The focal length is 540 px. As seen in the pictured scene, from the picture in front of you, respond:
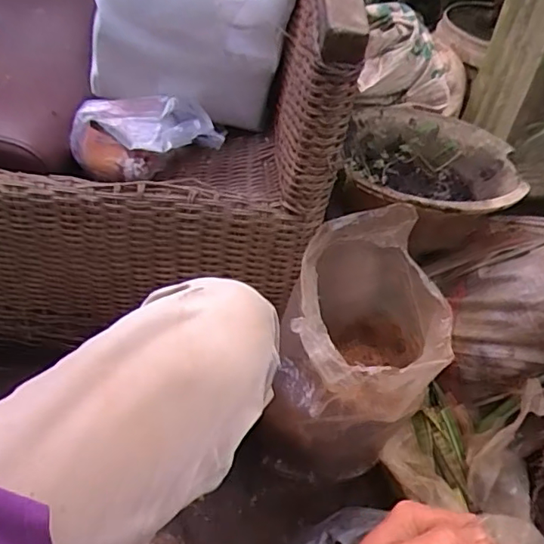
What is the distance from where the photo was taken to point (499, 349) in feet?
2.697

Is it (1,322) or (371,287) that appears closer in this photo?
(1,322)

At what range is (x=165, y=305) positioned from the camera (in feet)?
1.434

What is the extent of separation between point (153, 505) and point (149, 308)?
0.162 m

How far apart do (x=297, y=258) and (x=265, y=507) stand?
0.394m

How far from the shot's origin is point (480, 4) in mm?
1358

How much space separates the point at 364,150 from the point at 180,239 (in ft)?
1.444

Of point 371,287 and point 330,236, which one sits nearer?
point 330,236

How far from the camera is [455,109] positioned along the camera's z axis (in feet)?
3.869

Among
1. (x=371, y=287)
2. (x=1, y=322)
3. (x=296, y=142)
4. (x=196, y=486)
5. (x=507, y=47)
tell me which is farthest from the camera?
(x=507, y=47)

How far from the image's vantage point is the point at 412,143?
0.984 m

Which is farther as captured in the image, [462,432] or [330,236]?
[462,432]

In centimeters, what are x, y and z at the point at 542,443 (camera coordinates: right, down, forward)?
(38.5, 24.4, 76.9)

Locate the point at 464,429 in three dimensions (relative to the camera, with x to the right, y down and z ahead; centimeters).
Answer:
(29.8, 24.4, 83.8)

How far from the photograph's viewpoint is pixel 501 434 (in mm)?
789

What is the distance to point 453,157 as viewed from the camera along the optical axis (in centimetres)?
97.1

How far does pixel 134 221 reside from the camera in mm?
649

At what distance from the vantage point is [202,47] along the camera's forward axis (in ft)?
2.480

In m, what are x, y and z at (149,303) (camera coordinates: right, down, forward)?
(-0.102, 0.026, 0.448)

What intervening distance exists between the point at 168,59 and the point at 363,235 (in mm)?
364

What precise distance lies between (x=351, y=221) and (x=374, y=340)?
202mm

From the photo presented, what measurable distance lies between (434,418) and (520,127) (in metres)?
0.582

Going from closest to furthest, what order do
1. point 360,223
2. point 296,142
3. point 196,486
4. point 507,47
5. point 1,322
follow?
point 196,486, point 296,142, point 360,223, point 1,322, point 507,47
